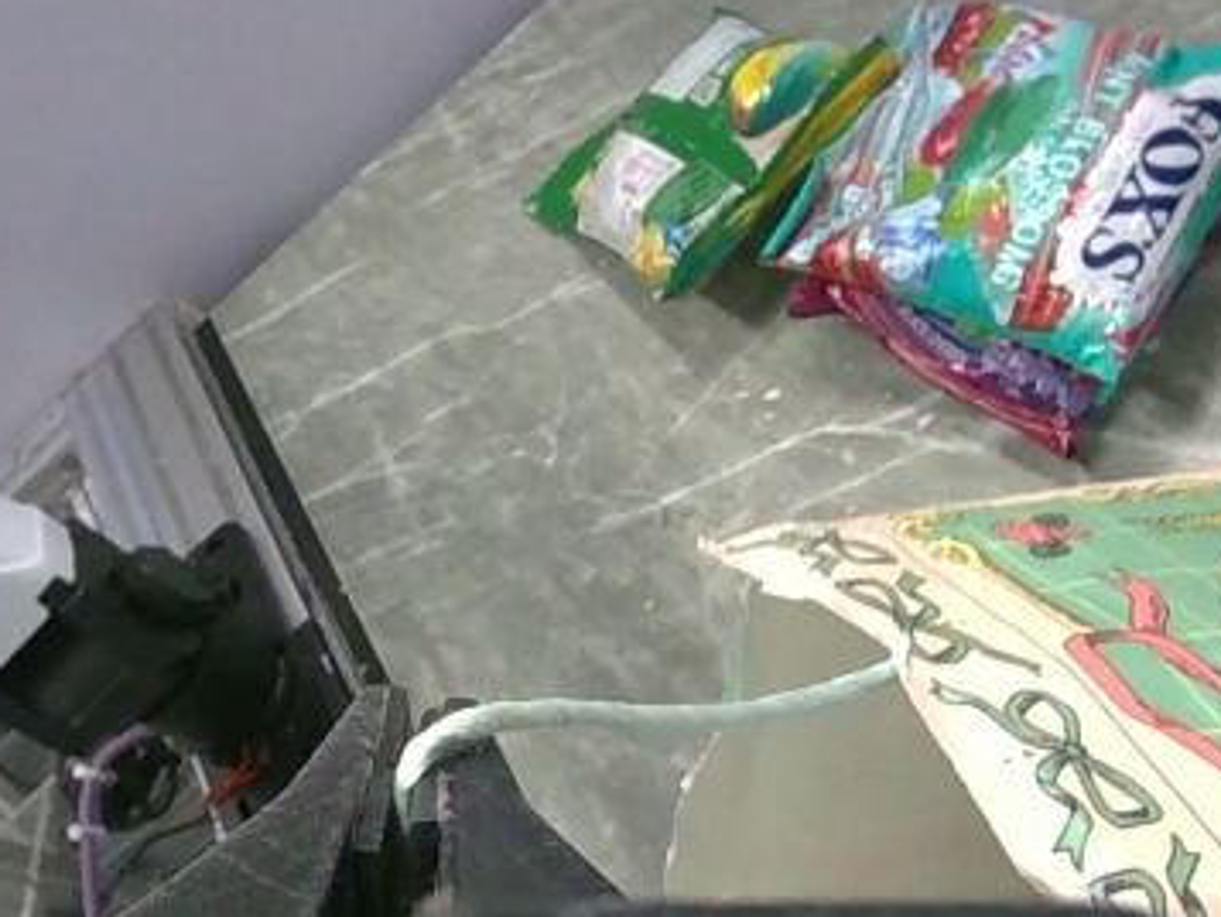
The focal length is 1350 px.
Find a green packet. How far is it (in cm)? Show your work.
Position in the image: (672, 183)
Endpoints: (605, 249), (813, 41)
Size in pixels = √((813 − 605)² + (249 − 41)²) = 294 px
Real size ≈ 12.0 cm
Distance from the camera = focal length × real size ÷ size in pixels = 1350 × 12.0 ÷ 294 = 55.1 cm
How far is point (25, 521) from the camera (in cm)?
51.8
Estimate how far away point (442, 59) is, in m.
0.78
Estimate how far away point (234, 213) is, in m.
0.80
